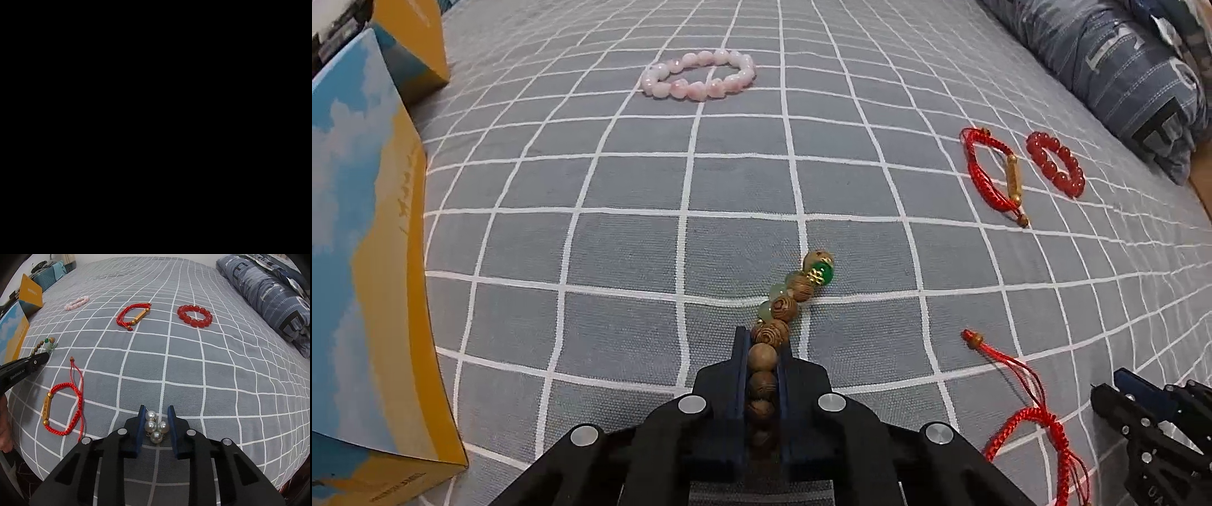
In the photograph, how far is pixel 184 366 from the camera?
143 mm

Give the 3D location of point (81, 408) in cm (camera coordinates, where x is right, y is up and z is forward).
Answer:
(-8.1, -2.9, 10.5)

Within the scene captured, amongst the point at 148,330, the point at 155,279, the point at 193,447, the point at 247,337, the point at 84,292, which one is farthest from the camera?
the point at 155,279

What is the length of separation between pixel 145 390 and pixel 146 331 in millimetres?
94

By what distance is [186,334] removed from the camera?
0.568 feet

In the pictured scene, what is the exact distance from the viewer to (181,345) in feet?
0.52

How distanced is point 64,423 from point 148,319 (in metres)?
0.19

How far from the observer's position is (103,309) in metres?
0.20

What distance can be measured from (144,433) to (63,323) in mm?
263

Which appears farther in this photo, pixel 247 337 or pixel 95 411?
pixel 247 337

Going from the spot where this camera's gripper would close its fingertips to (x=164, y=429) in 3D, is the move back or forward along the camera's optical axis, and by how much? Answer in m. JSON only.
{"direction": "back", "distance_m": 0.027}

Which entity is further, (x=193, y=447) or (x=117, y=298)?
(x=117, y=298)

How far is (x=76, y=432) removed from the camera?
0.305 feet

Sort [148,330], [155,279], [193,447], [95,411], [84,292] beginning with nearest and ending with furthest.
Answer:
[193,447] < [95,411] < [148,330] < [84,292] < [155,279]

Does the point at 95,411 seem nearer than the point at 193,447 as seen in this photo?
No

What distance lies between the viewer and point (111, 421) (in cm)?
10.6

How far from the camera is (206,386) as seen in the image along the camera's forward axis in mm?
134

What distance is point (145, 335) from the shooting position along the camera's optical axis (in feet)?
0.53

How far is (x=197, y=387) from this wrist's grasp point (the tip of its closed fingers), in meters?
0.05

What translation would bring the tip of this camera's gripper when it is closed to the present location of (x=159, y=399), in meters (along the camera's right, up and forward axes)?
(0.000, 0.017, -0.007)

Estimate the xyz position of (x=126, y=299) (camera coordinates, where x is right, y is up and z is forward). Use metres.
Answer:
(-0.072, 0.182, 0.220)

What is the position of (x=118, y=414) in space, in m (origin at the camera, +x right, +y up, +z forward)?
(-0.040, -0.034, 0.110)

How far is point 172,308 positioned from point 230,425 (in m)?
0.23

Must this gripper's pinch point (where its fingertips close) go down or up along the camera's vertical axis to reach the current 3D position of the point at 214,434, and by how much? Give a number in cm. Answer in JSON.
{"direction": "down", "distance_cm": 2.1}

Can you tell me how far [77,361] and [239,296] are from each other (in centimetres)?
78.2

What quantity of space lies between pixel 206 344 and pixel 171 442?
143 millimetres

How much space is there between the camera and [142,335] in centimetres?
16.2
